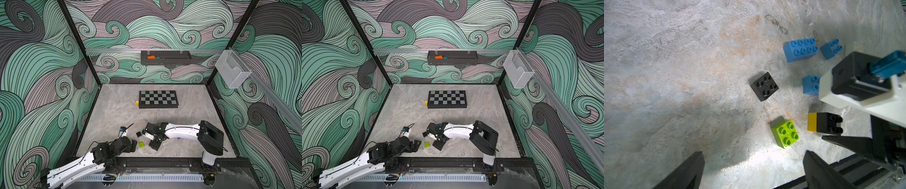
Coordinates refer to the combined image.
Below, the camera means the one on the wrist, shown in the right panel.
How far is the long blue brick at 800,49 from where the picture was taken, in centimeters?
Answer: 20.1 cm
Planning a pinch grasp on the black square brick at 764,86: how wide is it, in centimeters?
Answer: 3.6 cm
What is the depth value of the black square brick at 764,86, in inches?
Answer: 6.5 in
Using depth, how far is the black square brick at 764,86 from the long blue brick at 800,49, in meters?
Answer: 0.106 m
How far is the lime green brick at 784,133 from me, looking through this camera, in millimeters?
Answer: 160 mm
